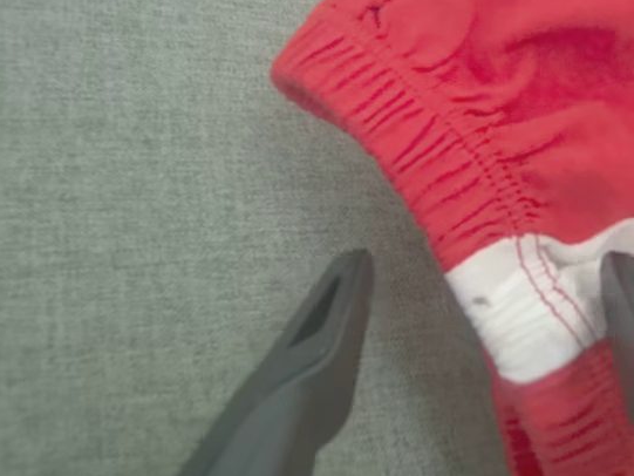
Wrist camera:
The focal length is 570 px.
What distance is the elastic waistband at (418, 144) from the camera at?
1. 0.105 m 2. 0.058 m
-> 1.
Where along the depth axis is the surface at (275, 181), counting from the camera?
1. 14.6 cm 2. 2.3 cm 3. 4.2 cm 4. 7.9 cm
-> 1.
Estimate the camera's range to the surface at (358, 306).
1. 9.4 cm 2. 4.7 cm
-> 1.
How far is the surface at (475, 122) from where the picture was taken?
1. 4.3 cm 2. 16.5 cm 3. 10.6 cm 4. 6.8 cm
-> 3.
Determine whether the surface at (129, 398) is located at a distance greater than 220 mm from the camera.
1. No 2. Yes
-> 1.
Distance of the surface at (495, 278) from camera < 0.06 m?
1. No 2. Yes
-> 1.
